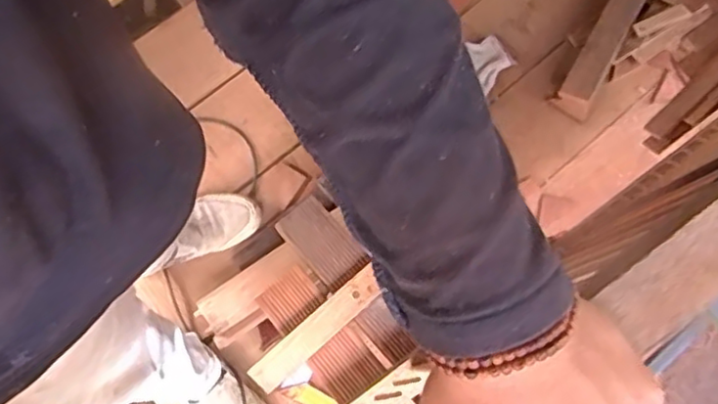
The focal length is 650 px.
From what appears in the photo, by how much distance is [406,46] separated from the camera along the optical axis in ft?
0.766

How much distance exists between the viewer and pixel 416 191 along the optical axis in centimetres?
24.2

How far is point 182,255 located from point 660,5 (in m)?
1.097

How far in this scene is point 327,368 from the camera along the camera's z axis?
0.789 m

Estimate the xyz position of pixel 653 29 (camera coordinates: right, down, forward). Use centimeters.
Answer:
(58.5, -34.3, 129.5)

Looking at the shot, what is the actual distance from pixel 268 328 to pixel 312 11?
3.308 ft

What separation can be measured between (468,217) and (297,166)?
1.058 metres

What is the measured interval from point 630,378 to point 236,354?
3.185 ft

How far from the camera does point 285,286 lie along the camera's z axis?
31.88 inches

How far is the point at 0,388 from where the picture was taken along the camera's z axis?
0.496 m

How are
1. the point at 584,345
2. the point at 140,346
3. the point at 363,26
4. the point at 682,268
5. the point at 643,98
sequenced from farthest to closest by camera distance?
the point at 643,98, the point at 140,346, the point at 682,268, the point at 584,345, the point at 363,26

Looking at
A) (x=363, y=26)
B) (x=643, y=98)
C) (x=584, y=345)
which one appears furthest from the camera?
(x=643, y=98)

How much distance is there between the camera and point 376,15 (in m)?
0.230

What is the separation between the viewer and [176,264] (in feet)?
4.005

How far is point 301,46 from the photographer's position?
0.782ft

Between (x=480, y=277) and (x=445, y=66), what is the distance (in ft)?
0.263

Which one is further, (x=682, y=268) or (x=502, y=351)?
(x=682, y=268)

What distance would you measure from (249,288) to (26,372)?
643 mm

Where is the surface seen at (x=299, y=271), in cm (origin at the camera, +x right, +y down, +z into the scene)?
(-7.5, 8.7, 81.2)

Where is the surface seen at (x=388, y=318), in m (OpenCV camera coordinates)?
(0.035, 0.140, 0.787)

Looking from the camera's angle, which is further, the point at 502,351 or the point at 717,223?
the point at 717,223

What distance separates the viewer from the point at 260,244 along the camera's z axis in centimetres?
118.9

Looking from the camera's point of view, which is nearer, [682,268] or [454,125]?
[454,125]
